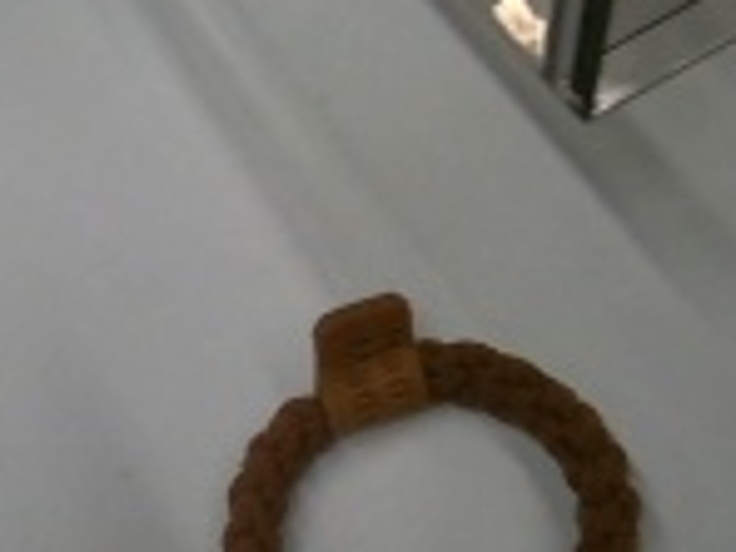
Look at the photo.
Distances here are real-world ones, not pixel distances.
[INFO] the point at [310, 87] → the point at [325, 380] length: 2.2 in
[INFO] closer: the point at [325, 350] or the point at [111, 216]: the point at [325, 350]
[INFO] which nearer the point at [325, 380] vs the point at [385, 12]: the point at [325, 380]
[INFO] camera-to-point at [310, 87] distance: 7.1 in
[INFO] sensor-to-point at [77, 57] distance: 7.3 in
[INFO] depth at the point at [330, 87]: 7.1 in
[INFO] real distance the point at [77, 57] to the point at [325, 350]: 3.0 in
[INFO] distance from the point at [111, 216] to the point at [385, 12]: 2.3 in
